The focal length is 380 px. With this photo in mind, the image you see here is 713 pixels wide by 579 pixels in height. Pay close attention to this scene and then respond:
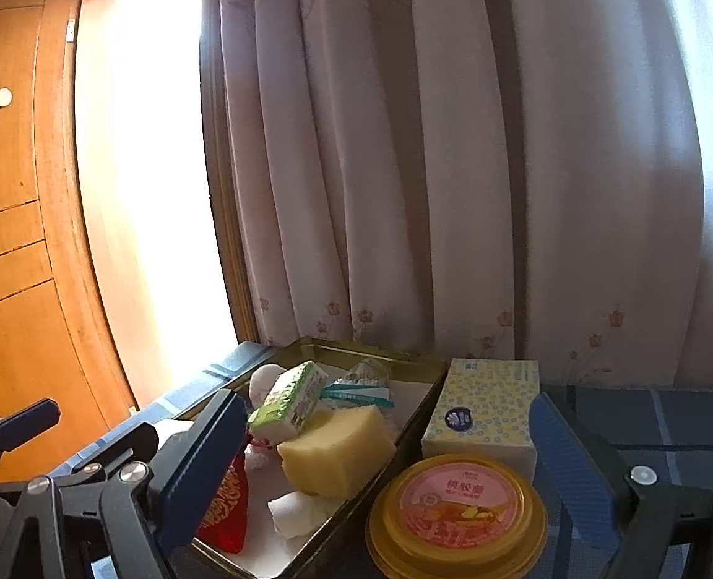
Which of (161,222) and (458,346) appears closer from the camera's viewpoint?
(458,346)

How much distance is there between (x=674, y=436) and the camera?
0.252m

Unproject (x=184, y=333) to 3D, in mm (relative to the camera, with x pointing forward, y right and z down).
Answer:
(1210, -596, 151)

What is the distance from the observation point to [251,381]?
37.7 cm

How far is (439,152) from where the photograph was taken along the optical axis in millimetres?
349

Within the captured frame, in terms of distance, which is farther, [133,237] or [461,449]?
[133,237]

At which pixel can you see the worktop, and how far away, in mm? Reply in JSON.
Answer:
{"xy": [691, 419], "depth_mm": 263}

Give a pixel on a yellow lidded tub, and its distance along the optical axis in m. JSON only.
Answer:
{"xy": [457, 518], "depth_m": 0.193}

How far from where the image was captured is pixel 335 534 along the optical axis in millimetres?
204

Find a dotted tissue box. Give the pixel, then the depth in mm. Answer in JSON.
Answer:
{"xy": [484, 409], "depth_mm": 289}

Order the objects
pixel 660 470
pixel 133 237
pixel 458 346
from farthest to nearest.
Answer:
pixel 133 237
pixel 458 346
pixel 660 470

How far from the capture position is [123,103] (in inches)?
37.74

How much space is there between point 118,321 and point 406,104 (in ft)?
3.906

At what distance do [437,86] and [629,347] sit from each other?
1.123 ft

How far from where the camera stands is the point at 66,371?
35.77 inches

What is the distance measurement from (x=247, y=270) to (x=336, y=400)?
34.7 centimetres

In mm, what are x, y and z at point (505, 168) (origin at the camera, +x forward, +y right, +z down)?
(327, 139, -115)

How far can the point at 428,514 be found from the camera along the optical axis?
199mm

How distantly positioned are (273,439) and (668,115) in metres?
0.443

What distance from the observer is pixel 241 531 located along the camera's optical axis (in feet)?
0.743
